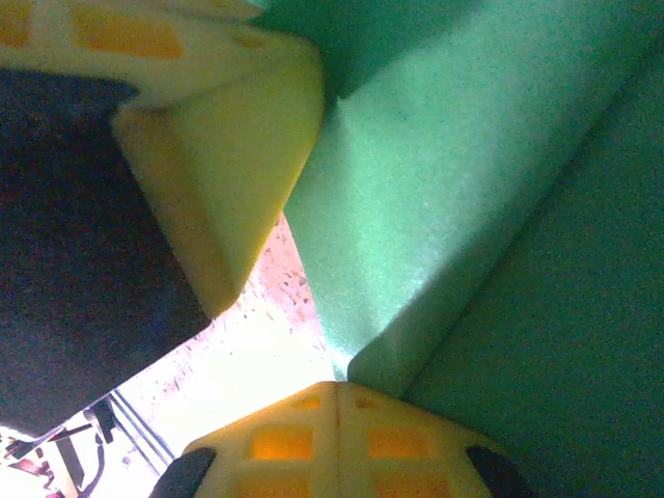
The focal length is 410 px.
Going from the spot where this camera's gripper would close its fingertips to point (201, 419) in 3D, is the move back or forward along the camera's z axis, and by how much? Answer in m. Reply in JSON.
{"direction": "forward", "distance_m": 0.082}

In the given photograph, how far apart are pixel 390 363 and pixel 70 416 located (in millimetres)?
53

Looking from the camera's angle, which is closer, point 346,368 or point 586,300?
point 586,300

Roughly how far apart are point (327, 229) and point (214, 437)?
4.1 cm

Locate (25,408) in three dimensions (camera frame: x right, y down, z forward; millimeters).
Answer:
(-40, 20, 52)

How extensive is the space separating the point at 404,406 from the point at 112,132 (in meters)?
0.067

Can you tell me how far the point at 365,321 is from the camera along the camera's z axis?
7.9 cm

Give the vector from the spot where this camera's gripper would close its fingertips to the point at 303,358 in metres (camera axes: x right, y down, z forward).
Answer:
(-0.009, -0.009, 0.007)

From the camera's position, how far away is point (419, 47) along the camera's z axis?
5.1 cm

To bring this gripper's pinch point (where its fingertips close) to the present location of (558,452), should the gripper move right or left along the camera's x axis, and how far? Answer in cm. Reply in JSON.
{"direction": "right", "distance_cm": 3.2}

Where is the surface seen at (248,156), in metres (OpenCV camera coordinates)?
(-0.010, -0.011, 0.046)

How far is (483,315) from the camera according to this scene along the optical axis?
2.38 inches

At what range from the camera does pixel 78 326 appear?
0.149 feet

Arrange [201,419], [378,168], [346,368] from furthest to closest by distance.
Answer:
[201,419] > [346,368] > [378,168]

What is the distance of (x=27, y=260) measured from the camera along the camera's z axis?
36mm

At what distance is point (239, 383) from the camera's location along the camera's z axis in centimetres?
13.3

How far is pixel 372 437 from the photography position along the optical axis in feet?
0.226

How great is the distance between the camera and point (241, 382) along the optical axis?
132 mm

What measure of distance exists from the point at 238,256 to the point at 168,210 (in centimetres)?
1.4

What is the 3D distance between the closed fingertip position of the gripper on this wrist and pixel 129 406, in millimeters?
239

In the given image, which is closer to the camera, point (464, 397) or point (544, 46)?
point (544, 46)

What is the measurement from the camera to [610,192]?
0.145 ft

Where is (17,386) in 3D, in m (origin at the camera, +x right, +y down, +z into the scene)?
(-0.038, 0.016, 0.048)

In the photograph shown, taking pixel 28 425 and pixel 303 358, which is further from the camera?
pixel 303 358

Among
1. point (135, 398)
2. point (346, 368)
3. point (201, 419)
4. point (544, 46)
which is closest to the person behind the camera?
point (544, 46)

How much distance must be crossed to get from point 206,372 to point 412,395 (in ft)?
0.321
